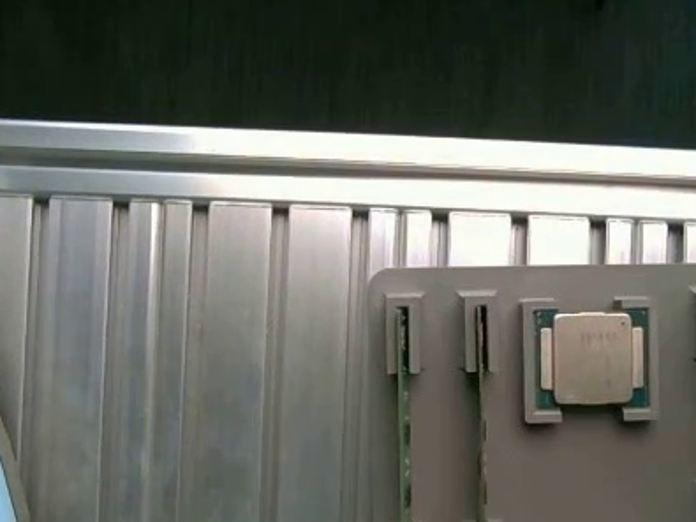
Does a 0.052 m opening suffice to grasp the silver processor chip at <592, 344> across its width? yes
